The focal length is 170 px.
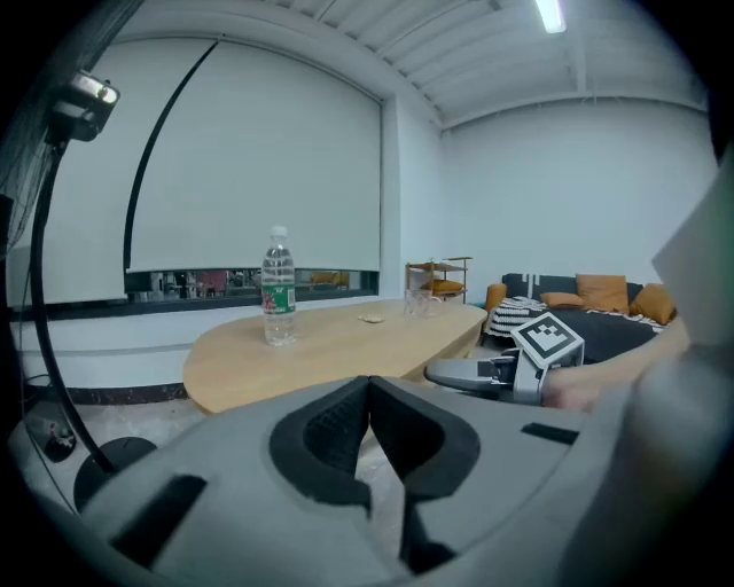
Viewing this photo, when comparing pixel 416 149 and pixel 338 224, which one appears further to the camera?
pixel 416 149

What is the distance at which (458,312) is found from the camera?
25.37 inches

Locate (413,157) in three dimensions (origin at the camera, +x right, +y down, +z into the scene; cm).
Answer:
(46.0, -140.7, 148.6)

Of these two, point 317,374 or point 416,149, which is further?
point 416,149

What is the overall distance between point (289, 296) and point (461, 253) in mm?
2244

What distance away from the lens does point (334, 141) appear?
1.14m

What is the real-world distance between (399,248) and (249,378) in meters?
1.43

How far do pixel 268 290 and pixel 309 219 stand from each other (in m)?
0.99

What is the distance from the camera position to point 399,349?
32.3 centimetres

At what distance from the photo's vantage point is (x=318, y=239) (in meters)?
1.18

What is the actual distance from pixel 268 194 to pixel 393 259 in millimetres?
1091

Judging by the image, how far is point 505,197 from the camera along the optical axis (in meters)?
1.57

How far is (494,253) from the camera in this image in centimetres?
175.4

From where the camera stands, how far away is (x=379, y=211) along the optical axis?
154.6cm

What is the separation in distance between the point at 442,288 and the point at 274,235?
59.48 inches

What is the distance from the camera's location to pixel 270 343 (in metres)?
0.32

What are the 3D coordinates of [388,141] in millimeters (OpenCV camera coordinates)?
(197, -1547, 1417)

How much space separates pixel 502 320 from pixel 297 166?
1928 mm

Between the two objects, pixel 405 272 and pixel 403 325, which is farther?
pixel 405 272

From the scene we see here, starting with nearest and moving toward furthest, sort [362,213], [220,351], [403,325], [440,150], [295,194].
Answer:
[220,351] → [403,325] → [295,194] → [362,213] → [440,150]

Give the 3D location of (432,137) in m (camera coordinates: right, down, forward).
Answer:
(0.856, -2.097, 1.762)

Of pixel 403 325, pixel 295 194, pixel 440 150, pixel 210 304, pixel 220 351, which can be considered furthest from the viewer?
pixel 440 150

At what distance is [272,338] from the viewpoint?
0.31 meters
